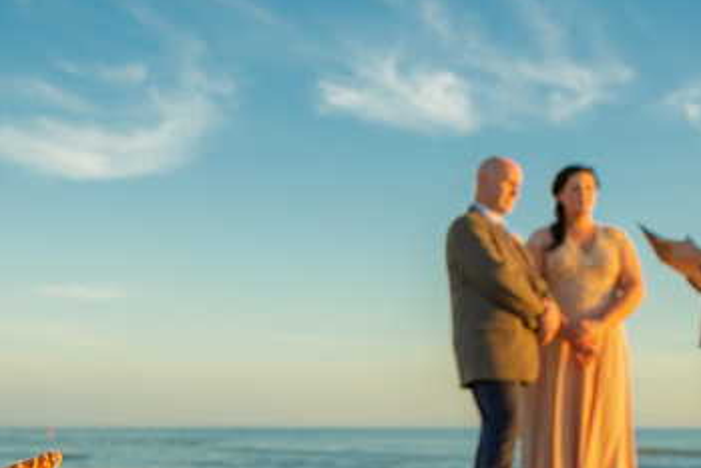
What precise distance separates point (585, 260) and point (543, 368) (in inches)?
29.9

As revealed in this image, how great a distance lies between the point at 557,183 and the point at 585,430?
157 cm

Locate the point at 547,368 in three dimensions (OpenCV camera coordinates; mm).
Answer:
(1260, 863, 6025)

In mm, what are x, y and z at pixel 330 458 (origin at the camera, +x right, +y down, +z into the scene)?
(-511, 5862, 24826)

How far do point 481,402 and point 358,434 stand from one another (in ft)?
170

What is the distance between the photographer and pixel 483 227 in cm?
563

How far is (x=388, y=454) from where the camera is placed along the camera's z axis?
90.5ft

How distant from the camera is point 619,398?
5.89 meters

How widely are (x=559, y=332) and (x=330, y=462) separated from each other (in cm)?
1759

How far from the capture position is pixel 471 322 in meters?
5.59

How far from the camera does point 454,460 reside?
24.1 m

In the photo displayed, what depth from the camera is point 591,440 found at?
586 cm

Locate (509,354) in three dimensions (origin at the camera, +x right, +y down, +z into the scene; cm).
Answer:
(93, 71, 553)

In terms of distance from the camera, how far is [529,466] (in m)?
6.00

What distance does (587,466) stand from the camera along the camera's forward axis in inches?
229

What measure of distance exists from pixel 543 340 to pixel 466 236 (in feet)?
2.67

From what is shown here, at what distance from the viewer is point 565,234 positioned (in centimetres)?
600

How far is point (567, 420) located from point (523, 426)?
0.38 meters
